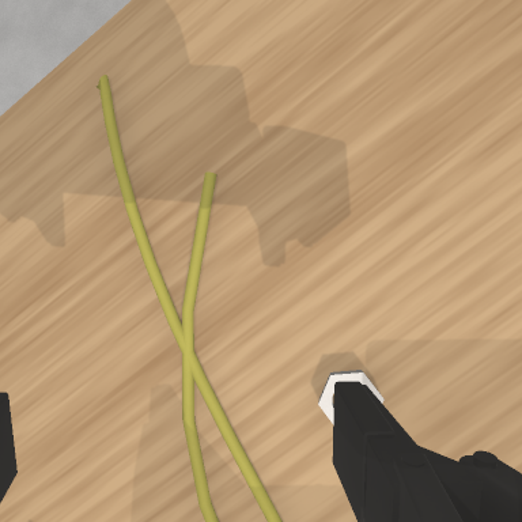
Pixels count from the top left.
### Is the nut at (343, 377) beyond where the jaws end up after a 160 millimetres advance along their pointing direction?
No.

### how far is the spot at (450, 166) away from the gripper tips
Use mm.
190

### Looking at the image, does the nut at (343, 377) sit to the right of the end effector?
Yes.

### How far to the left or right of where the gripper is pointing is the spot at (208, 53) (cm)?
right 1.3

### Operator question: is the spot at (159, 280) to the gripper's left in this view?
Yes.

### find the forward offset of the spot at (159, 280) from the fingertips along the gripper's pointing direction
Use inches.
5.1

